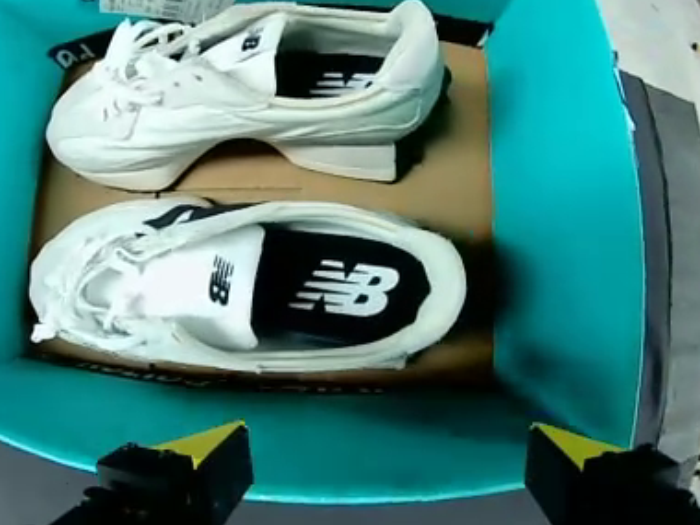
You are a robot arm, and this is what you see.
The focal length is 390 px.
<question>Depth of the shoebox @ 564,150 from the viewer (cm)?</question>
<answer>17.0 cm</answer>
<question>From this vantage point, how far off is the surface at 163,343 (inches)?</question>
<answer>6.4 in</answer>
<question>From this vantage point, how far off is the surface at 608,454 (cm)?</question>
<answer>6.9 cm</answer>
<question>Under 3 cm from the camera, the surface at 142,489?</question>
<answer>Nope</answer>
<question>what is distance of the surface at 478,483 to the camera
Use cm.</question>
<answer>11.0 cm</answer>
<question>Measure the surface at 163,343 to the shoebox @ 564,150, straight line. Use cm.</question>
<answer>21.7 cm</answer>
